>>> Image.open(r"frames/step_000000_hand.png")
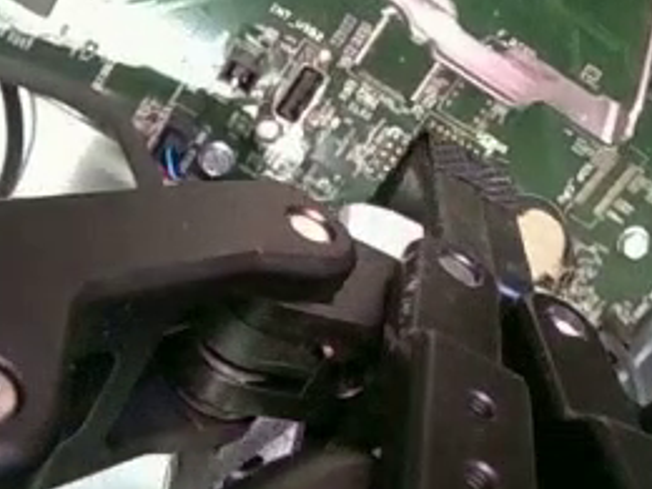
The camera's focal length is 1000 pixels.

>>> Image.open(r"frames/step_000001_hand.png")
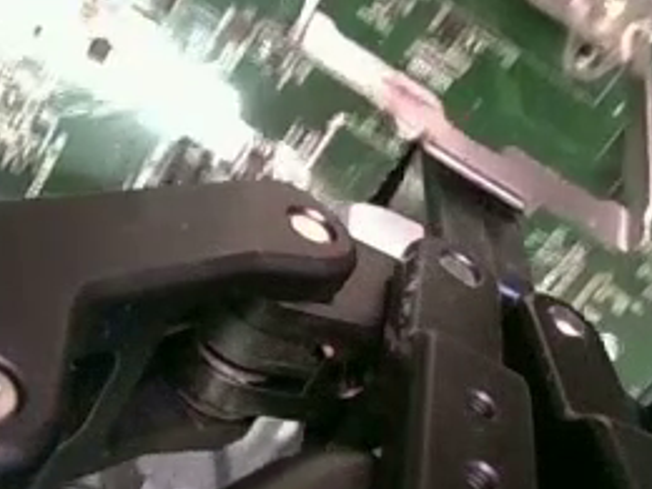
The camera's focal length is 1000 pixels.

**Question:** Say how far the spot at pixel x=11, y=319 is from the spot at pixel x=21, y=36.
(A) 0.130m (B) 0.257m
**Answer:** A

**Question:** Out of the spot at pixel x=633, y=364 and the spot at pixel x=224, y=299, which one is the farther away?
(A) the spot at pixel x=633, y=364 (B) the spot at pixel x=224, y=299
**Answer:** A

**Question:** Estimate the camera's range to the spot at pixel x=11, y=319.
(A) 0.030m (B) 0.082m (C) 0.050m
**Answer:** B

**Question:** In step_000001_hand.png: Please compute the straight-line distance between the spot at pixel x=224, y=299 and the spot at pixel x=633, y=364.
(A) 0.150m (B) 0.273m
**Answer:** A

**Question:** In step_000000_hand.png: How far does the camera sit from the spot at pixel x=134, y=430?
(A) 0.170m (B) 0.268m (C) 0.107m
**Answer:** C

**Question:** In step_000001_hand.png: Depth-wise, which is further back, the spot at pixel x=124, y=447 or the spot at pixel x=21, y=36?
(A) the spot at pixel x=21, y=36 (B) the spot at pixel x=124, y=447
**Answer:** A

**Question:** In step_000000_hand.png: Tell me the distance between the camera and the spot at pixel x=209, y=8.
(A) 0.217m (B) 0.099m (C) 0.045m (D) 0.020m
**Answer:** A

